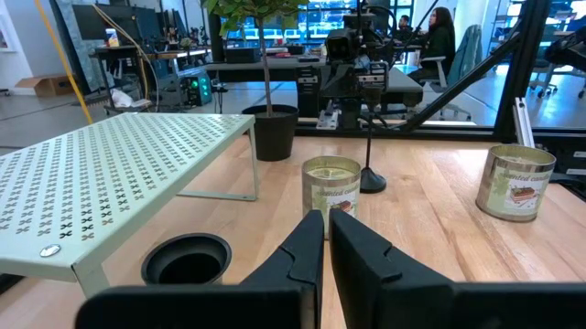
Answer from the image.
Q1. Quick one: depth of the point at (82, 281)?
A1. 0.163 m

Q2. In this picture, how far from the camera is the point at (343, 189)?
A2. 0.357 m

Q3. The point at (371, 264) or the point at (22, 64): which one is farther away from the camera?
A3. the point at (22, 64)

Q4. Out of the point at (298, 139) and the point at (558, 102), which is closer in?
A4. the point at (298, 139)

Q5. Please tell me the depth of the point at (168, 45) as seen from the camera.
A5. 3.861 m

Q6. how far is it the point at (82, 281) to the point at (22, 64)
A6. 5.774 m

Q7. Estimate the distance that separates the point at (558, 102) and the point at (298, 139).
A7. 4.256 m

